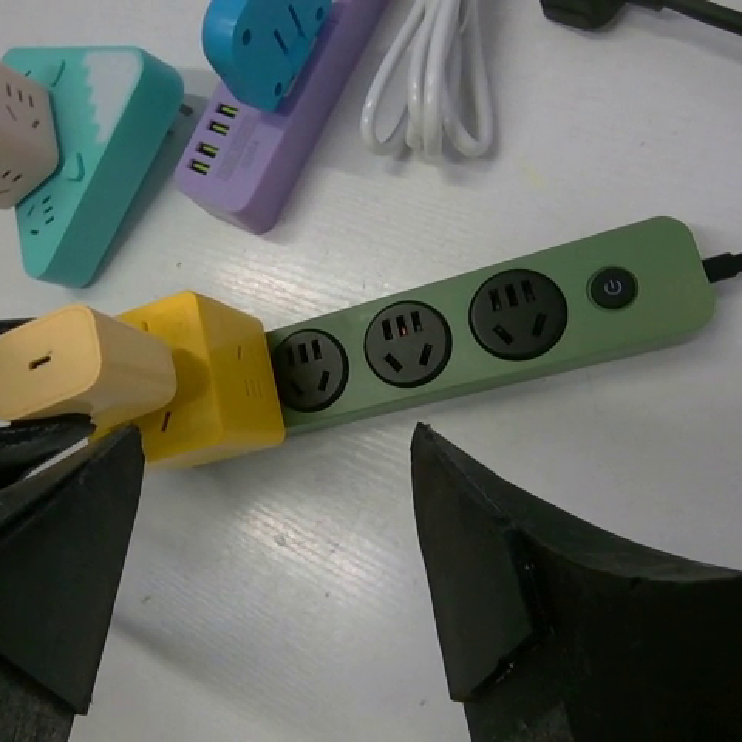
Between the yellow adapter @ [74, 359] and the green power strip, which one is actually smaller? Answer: The yellow adapter
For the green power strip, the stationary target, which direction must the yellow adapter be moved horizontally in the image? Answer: Right
